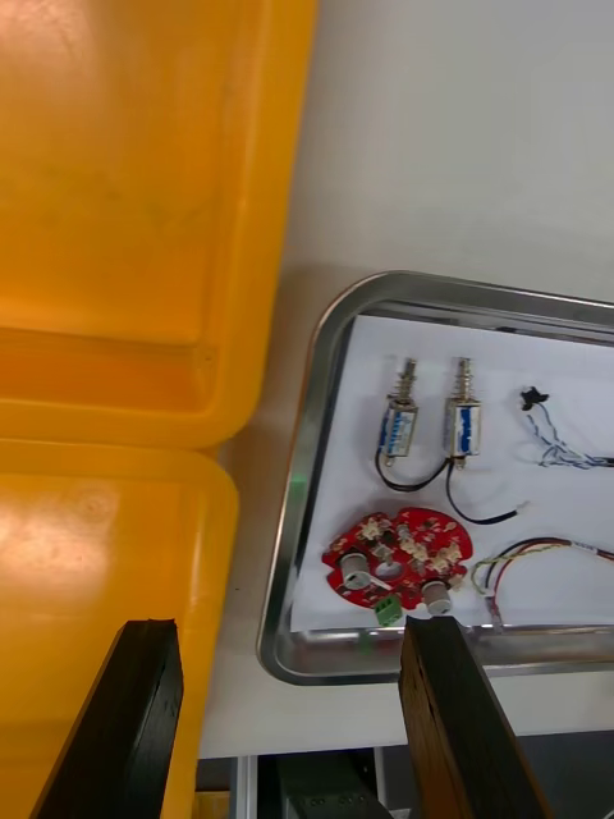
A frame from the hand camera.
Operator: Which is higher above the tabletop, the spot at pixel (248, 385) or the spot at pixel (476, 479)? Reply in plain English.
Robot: The spot at pixel (248, 385) is higher.
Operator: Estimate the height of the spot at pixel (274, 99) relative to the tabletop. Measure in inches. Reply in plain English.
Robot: Its height is 2.7 inches.
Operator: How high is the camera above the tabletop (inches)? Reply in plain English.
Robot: It's 9.4 inches up.
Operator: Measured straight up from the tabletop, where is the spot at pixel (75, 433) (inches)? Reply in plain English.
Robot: It's 2.6 inches up.
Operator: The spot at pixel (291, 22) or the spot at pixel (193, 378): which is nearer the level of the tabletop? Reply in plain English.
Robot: The spot at pixel (193, 378) is lower.
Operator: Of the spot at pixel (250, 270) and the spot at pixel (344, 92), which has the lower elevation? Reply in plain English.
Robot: It's the spot at pixel (344, 92).
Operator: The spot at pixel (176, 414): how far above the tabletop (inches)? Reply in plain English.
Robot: Its height is 2.7 inches.
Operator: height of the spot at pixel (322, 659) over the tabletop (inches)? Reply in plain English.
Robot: Its height is 0.8 inches.
